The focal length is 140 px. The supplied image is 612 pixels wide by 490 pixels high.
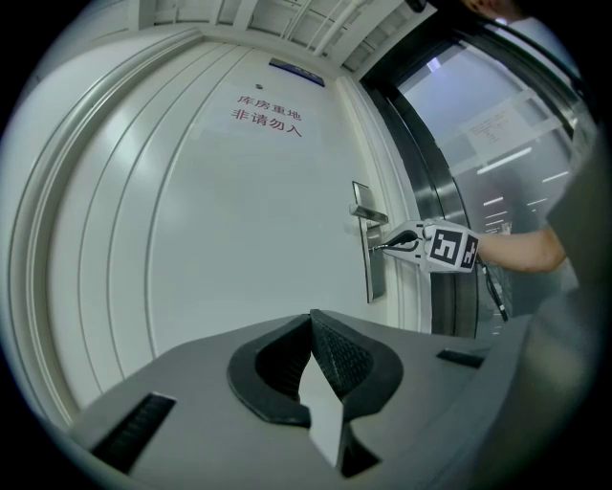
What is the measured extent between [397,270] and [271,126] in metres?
0.510

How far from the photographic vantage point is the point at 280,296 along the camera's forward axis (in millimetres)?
237

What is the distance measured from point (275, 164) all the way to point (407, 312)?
52.0 cm

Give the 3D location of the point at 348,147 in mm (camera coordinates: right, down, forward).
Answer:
(134, -326, 430)

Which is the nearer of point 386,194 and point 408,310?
point 408,310

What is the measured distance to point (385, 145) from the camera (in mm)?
478

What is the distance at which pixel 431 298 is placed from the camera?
1.562 feet

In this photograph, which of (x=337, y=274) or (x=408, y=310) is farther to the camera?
(x=408, y=310)

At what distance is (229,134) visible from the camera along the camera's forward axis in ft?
0.797

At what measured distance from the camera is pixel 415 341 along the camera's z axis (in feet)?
0.184

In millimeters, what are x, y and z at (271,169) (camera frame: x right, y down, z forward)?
(-79, -153, 276)

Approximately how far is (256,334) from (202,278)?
0.567ft

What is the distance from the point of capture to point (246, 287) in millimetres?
213

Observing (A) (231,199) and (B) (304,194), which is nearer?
(A) (231,199)

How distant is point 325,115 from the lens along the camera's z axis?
1.383 ft

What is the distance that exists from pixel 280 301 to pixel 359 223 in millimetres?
273

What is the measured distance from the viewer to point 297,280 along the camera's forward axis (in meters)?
0.258
